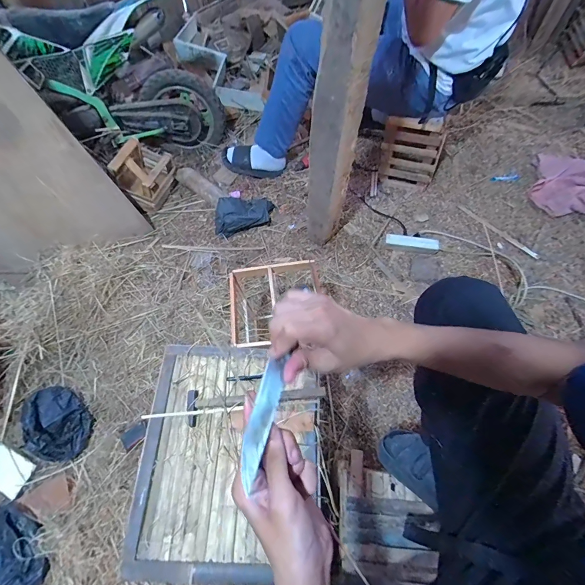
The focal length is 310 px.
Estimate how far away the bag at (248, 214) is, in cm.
127.4
